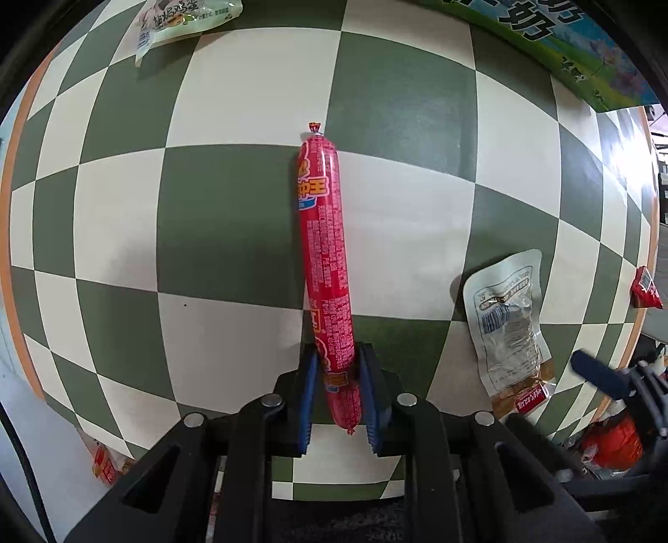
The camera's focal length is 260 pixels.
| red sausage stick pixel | (323, 267) |
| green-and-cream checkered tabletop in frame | yes |
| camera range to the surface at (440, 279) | 11.8cm |
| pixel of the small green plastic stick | not in view |
